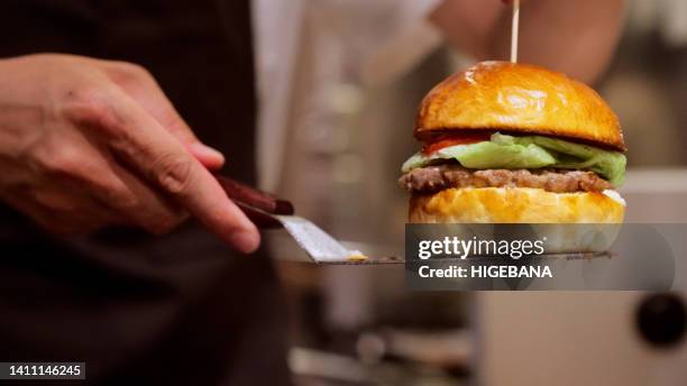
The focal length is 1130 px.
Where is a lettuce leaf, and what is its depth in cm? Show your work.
Pixel: (530, 155)
Edge pixels: (413, 155), (624, 159)
Size in pixels = sqrt((624 - 413)^2 + (159 - 155)^2) = 211 px
True size: about 10.9 cm
Distance = focal length * true size / size in pixels = 1130 * 10.9 / 211 = 58.4 cm
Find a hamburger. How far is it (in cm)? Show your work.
Pixel: (514, 149)
Edge pixels: (411, 156), (624, 156)
Size in pixels = 624 - 411 = 213 px
True size: about 11.0 cm
Distance = focal length * true size / size in pixels = 1130 * 11.0 / 213 = 58.4 cm
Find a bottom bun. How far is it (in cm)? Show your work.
Pixel: (514, 205)
Edge pixels: (411, 205), (624, 208)
Size in pixels = sqrt((624 - 411)^2 + (208 - 205)^2) = 213 px
True size: about 10.9 cm
Distance = focal length * true size / size in pixels = 1130 * 10.9 / 213 = 57.8 cm
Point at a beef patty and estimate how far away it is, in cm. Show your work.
Pixel: (500, 180)
Edge pixels: (401, 177), (612, 186)
Size in pixels = sqrt((612 - 401)^2 + (186 - 177)^2) = 211 px
True size: about 11.0 cm
Distance = focal length * true size / size in pixels = 1130 * 11.0 / 211 = 58.9 cm
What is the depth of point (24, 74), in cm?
63.6
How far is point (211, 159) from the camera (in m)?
0.63
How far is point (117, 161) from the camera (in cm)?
63.2
